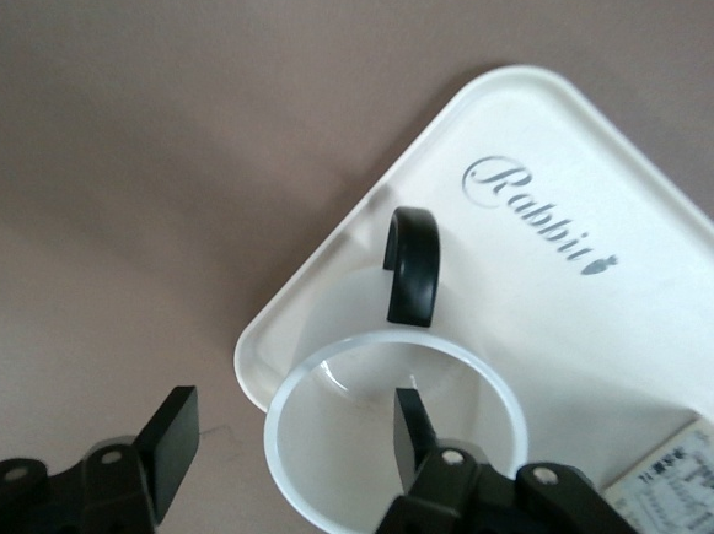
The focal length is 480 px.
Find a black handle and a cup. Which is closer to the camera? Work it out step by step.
Black handle: pixel (414, 267), depth: about 16.7 cm
Cup: pixel (296, 436), depth: about 20.6 cm
Comparison: 16.7 < 20.6
Closer: black handle
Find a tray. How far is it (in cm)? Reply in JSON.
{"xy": [543, 165], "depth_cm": 22.2}
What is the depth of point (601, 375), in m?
0.249
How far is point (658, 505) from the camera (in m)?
0.243
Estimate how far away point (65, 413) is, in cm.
29.1
